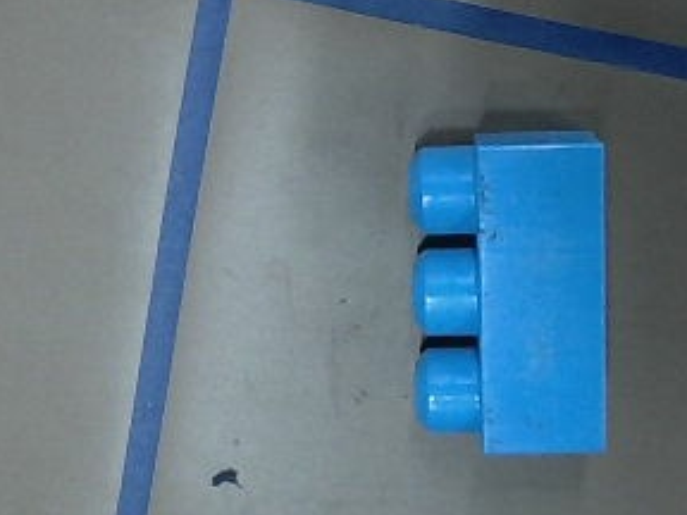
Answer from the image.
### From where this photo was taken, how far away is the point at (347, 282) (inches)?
Estimated at 14.1in.

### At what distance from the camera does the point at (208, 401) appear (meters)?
It's roughly 0.371m from the lens.

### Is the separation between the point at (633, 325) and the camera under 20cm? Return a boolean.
False

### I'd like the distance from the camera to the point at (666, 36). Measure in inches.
Estimated at 13.1in.

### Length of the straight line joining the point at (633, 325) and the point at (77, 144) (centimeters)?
Straight line: 18.6cm.

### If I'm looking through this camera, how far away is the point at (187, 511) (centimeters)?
Roughly 38.1cm from the viewpoint.

